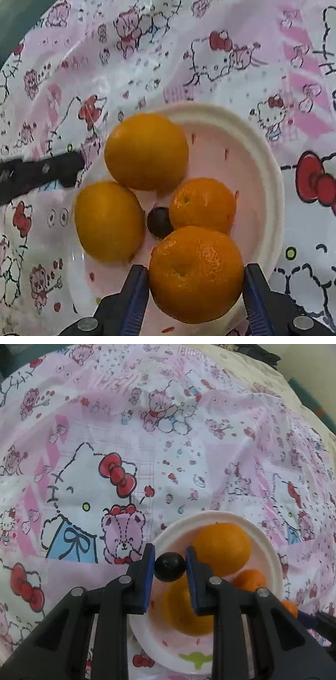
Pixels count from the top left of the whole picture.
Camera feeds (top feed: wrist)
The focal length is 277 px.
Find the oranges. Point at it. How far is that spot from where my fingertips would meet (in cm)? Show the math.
Where the fingertips would meet: at (198, 278), depth ≈ 12.9 cm
Oranges: at (146, 151), depth ≈ 18.8 cm
Forward = object depth - fingertip depth = 18.8 - 12.9 = 5.9 cm
Right of the fingertips ≈ -3.5 cm
Down from the fingertips ≈ -7.2 cm
Total distance = √(forward² + right² + down²) = √(5.9² + (-3.5)² + (-7.2)²) = 9.9 cm
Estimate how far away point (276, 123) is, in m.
0.186
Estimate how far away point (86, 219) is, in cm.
18.9
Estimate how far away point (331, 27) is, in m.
0.182
